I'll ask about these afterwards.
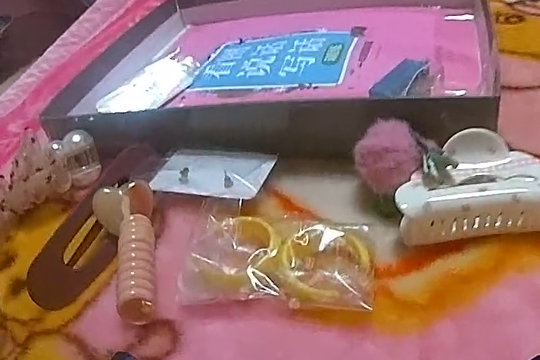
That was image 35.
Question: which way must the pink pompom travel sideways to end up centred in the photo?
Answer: left

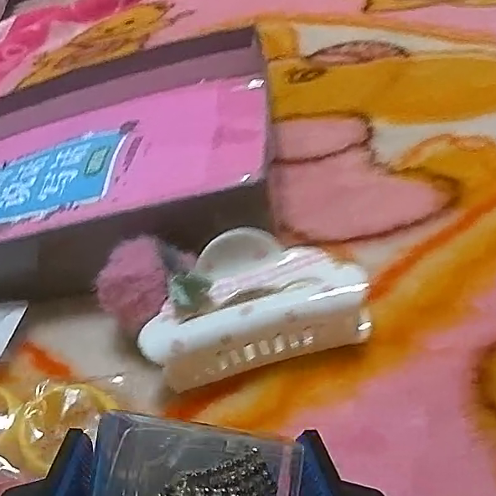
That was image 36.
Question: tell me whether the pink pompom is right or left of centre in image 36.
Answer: left

